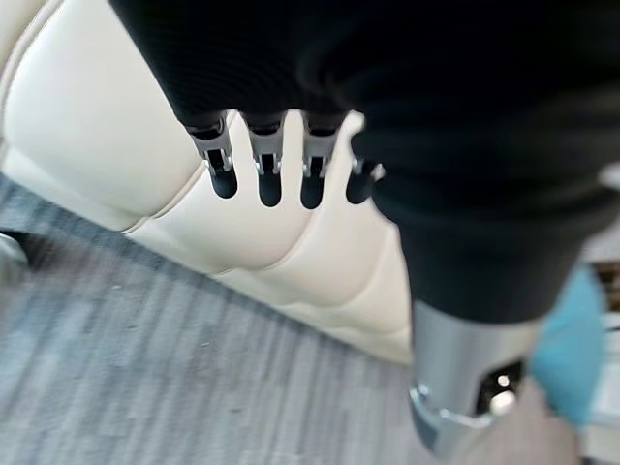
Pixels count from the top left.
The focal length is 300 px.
Input: What's the as-the-crow-flies distance from the surface at 237,81 to the surface at 213,388 (cm)? Answer in JSON.
Output: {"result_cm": 76.8}
Input: Checking: how far is the surface at 222,174 from my camera right now (cm)? Answer in JSON.
Output: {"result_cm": 16.4}
Input: Is it the case that the surface at 128,249 lies farther from the camera than the surface at 237,81? Answer in JSON.
Output: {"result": true}
Input: Distance from camera to the surface at 213,388: does it exceed 51 centimetres? Answer in JSON.
Output: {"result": true}
Input: How far away does the surface at 278,138 sit from the point where this was shot (cm)? Answer in JSON.
Output: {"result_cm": 14.1}
Input: Tell me the distance between the surface at 438,414 and the surface at 128,249. I need it in cm. Answer in JSON.
Output: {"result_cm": 66.8}
Input: Looking at this photo, what's the depth of the surface at 438,414 (cm)? Answer in JSON.
Output: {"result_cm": 7.6}
